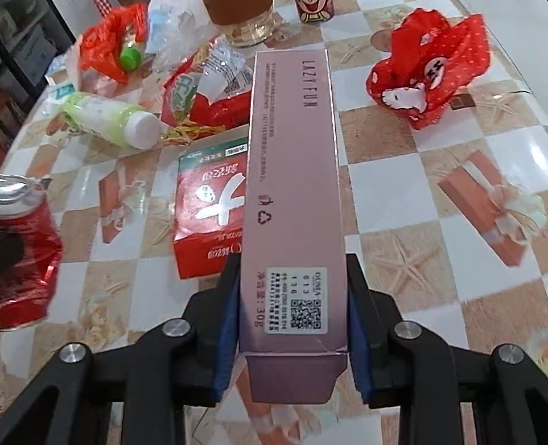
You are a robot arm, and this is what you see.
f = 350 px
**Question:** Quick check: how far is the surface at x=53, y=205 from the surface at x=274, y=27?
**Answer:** Somewhere around 372 mm.

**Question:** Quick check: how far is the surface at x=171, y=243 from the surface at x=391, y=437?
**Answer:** Somewhere around 229 mm.

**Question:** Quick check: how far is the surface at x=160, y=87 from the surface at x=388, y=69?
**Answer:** Somewhere around 305 mm.

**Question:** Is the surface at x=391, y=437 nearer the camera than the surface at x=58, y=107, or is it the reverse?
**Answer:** The surface at x=391, y=437, I think.

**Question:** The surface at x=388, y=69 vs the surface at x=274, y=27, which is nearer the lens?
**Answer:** The surface at x=388, y=69, it seems.

